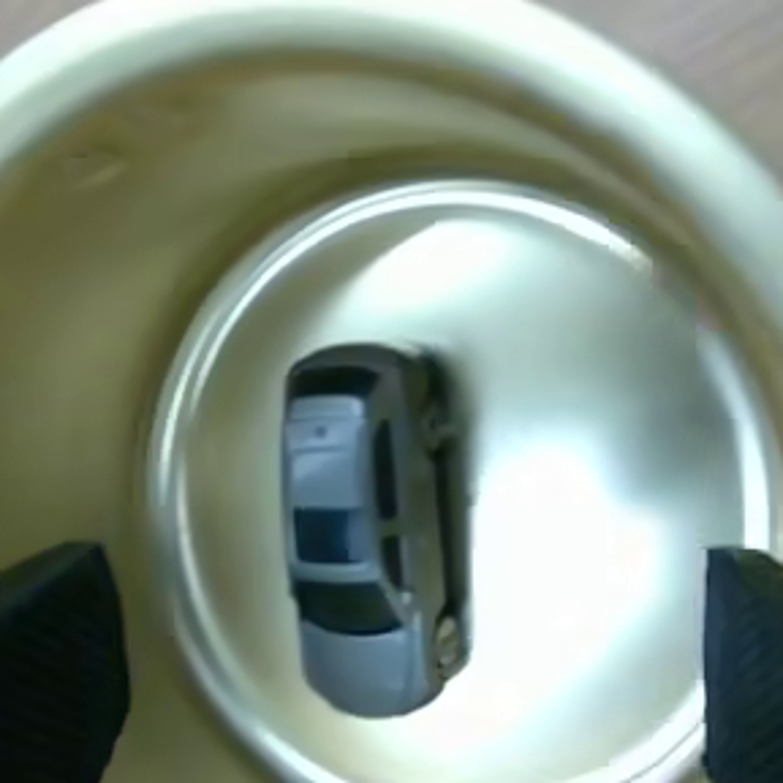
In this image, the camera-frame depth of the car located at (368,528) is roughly 16.9 centimeters.
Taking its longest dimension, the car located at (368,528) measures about 6.4 centimeters.
